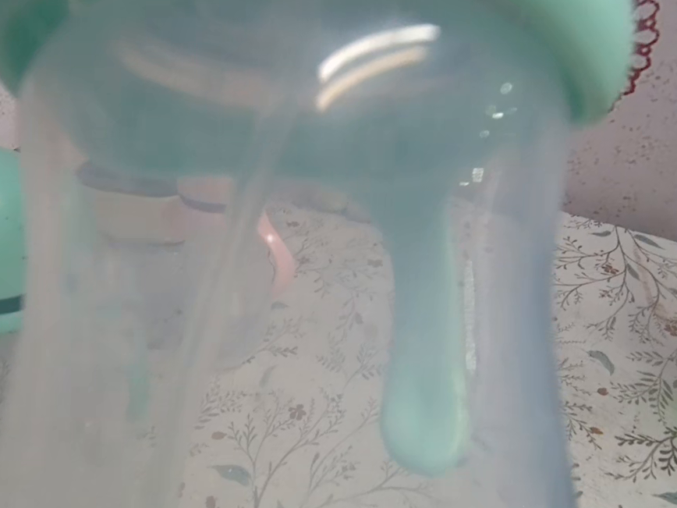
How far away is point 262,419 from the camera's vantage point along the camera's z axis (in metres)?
0.322

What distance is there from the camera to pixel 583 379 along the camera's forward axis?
0.422 meters

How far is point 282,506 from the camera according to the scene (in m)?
0.291

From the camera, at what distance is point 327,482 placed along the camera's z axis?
0.302 m

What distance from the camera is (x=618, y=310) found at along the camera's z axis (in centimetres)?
50.1
